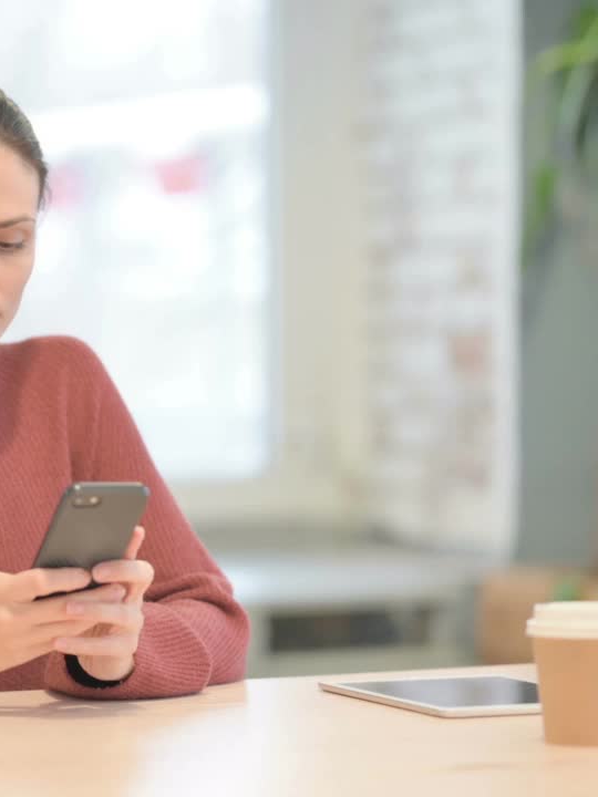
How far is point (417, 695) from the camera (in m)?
2.36
